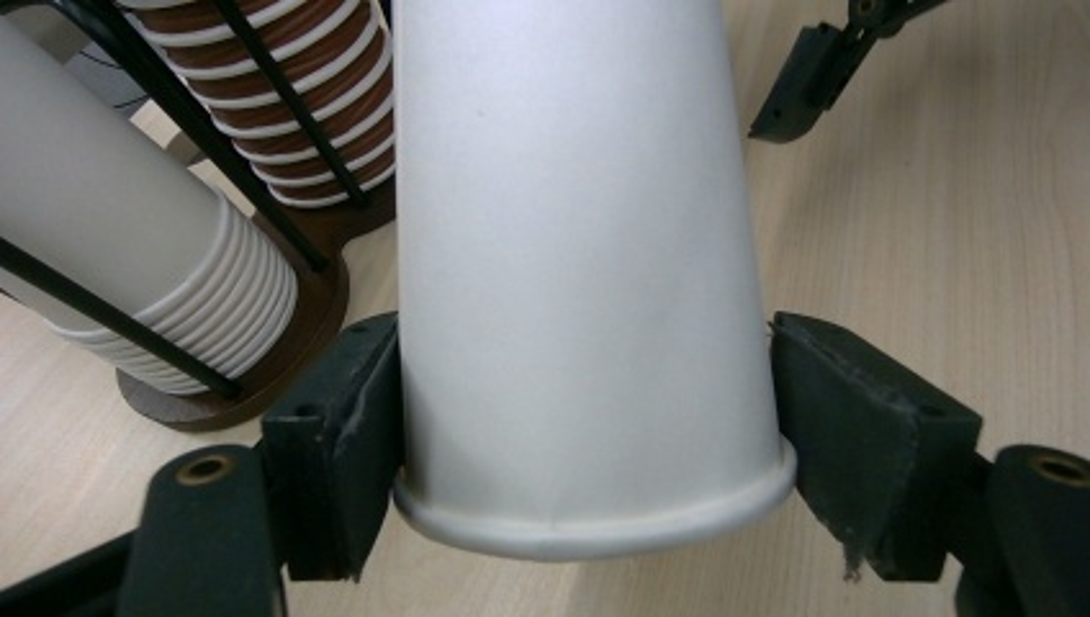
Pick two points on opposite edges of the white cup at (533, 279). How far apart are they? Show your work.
True span ≈ 5.1 cm
Edges: (401, 280), (753, 278)
Apparent span = sqrt((753 - 401)^2 + (280 - 278)^2) = 352 px
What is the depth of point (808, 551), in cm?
15.9
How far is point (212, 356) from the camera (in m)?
0.208
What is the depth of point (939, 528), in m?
0.065
